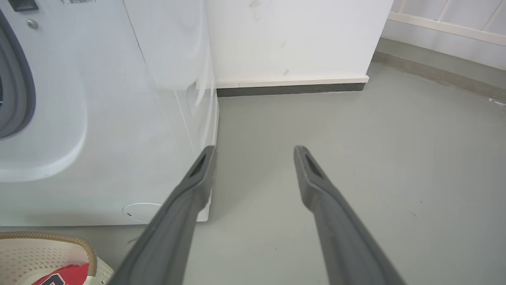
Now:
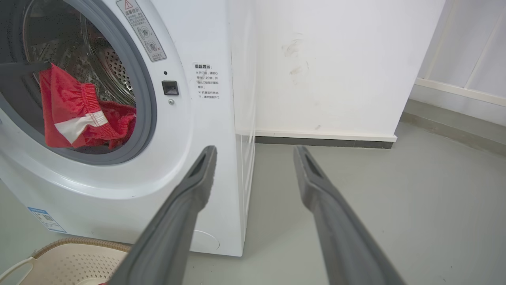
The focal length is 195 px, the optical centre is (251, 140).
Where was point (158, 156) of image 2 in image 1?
[54, 118]
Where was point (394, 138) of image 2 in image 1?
[366, 79]
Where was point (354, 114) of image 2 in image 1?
[325, 54]
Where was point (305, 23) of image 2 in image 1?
out of view
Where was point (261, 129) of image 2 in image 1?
[223, 80]
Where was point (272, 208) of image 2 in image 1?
[239, 166]
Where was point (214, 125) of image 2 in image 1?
[105, 55]
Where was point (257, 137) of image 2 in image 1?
[218, 90]
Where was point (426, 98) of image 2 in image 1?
[398, 35]
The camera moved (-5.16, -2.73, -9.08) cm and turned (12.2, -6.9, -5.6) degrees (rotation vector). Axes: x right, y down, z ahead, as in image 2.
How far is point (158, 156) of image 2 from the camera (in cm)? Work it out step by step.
In image 1: (54, 118)
Lens distortion: too large to triangulate
Depth by eye ≈ 37.8 cm
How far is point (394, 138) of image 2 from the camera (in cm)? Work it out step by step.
In image 1: (366, 79)
Lens distortion: small
With the camera's turn undone = (366, 79) rotated by (-12.2, 6.9, 5.6) degrees = (399, 132)
Disparity in y = 132 - 138 = -6 px, too small to triangulate
Depth by eye ≈ 91.5 cm
